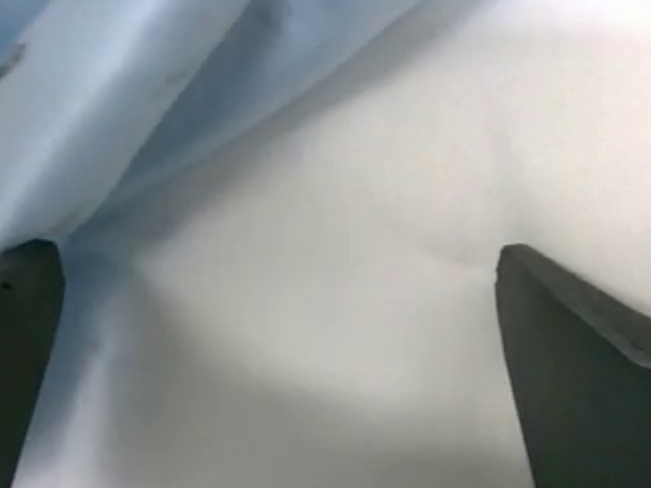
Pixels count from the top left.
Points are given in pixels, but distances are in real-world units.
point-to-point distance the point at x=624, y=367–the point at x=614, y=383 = 0.5 centimeters
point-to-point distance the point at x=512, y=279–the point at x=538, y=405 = 2.3 centimeters
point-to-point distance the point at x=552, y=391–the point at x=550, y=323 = 1.0 centimeters
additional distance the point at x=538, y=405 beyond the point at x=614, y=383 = 3.0 centimeters
